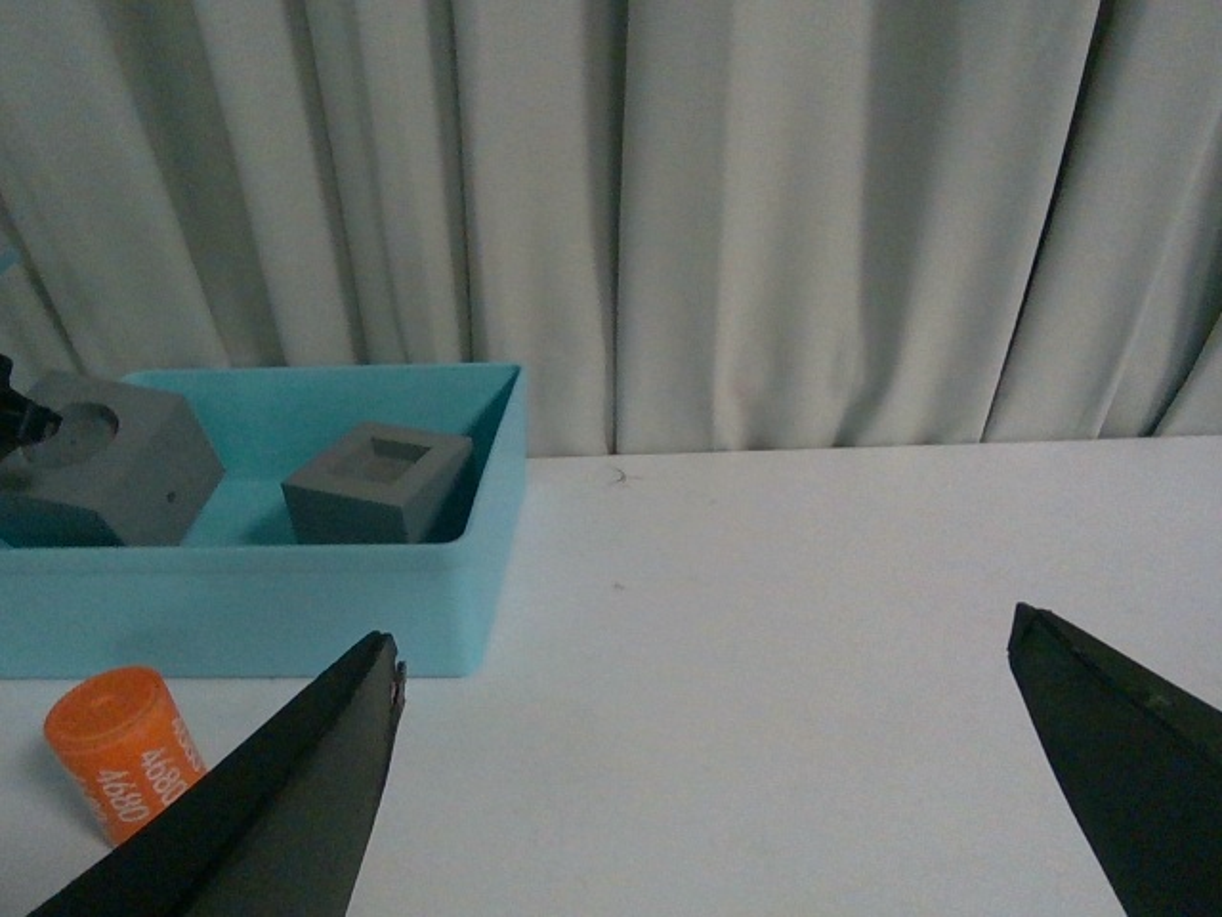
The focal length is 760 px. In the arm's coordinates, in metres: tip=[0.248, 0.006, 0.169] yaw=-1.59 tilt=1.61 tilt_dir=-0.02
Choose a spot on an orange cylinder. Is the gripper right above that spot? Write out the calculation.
Orange cylinder: at (117, 730)
Going straight down, the gripper lands: below the picture
Error right in the picture ≈ -0.225 m
Error up in the picture ≈ 0.152 m
Picture right, in the arm's axes = (cos(yaw), sin(yaw)) = (cos(-1.59), sin(-1.59)) = (-0.019, -1.000)
Picture up, in the arm's axes = (-sin(yaw), cos(yaw)) = (1.000, -0.019)
Move = error right * picture right + error up * picture up = -0.225 * (-0.019, -1.000) + 0.152 * (1.000, -0.019) = (0.156, 0.222) m
Goal = tip + move = (0.248, 0.006) + (0.156, 0.222) = (0.404, 0.228) m
Length of the move = sqrt(0.156^2 + 0.222^2) = 0.271 m
Lined up (within 0.02 m)? 0.271 >= 0.02, so no
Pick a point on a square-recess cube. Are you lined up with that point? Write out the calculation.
Square-recess cube: at (375, 488)
Going straight down, the gripper lands: below the picture
Error right in the picture ≈ -0.162 m
Error up in the picture ≈ 0.334 m
Picture right, in the arm's axes = (cos(yaw), sin(yaw)) = (cos(-1.59), sin(-1.59)) = (-0.019, -1.000)
Picture up, in the arm's axes = (-sin(yaw), cos(yaw)) = (1.000, -0.019)
Move = error right * picture right + error up * picture up = -0.162 * (-0.019, -1.000) + 0.334 * (1.000, -0.019) = (0.337, 0.156) m
Goal = tip + move = (0.248, 0.006) + (0.337, 0.156) = (0.585, 0.162) m
Length of the move = sqrt(0.337^2 + 0.156^2) = 0.371 m
Lined up (within 0.02 m)? 0.371 >= 0.02, so no
